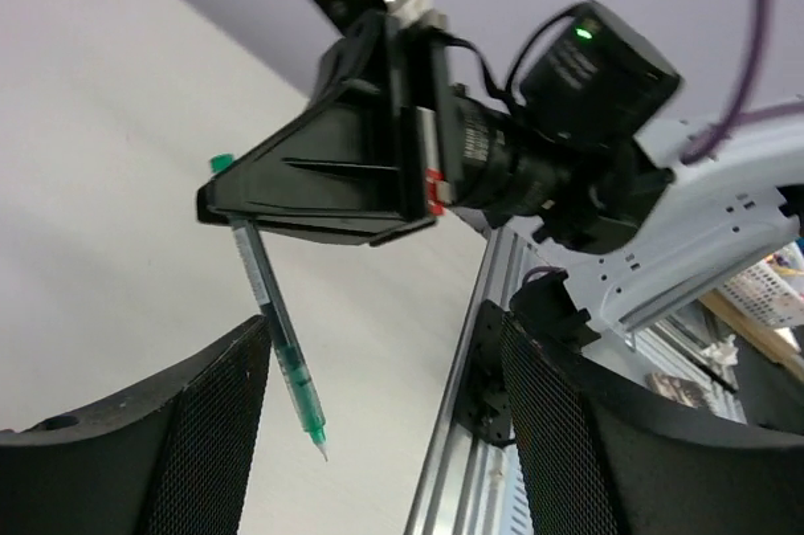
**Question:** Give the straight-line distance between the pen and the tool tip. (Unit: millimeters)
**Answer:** 71 mm

